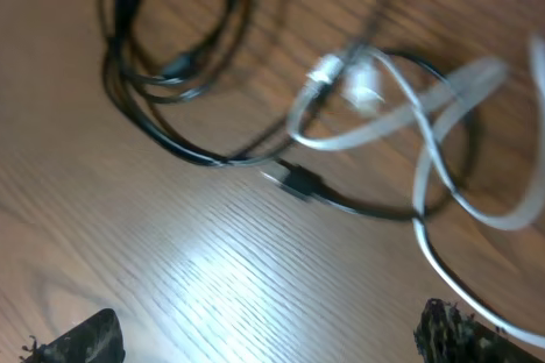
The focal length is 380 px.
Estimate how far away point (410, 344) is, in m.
0.221
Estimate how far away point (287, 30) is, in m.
0.233
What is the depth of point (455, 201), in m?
0.209
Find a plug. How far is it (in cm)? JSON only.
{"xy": [361, 91], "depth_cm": 22.1}
